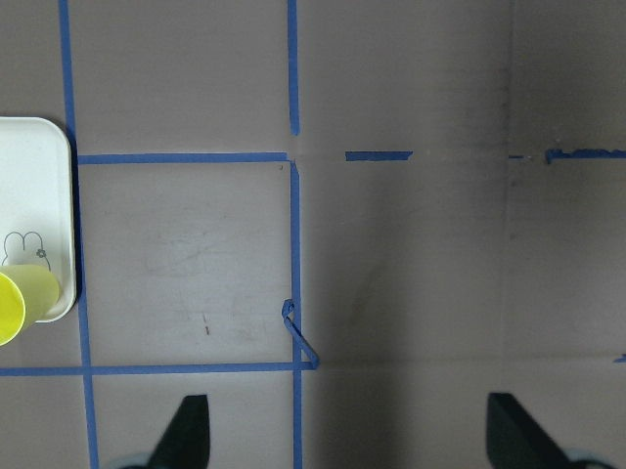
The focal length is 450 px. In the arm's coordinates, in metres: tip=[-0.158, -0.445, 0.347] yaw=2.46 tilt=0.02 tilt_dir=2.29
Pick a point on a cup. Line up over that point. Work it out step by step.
Cup: at (29, 287)
Spot straight below the gripper: (319, 253)
Offset right in the image ≈ -0.284 m
Offset up in the image ≈ -0.021 m
Image right, in the arm's axes = (cos(yaw), sin(yaw)) = (cos(2.46), sin(2.46)) = (-0.777, 0.630)
Image up, in the arm's axes = (-sin(yaw), cos(yaw)) = (-0.630, -0.777)
Move = offset right * image right + offset up * image up = -0.284 * (-0.777, 0.630) + (-0.021) * (-0.630, -0.777) = (0.234, -0.163) m
Target = tip + move = (-0.158, -0.445) + (0.234, -0.163) = (0.076, -0.608) m
Distance to move = sqrt(0.234^2 + (-0.163)^2) = 0.285 m
Lined up to begin with (within 0.02 m)? 0.285 >= 0.02, so no
